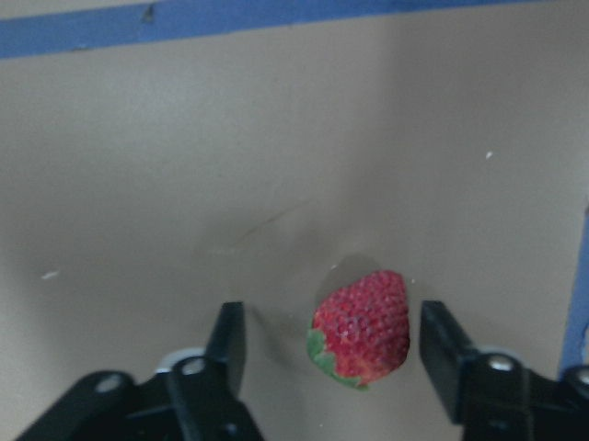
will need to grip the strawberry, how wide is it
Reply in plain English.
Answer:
For the strawberry, the width is 3.4 cm.
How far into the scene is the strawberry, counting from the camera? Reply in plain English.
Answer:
The range from the camera to the strawberry is 12.7 cm.
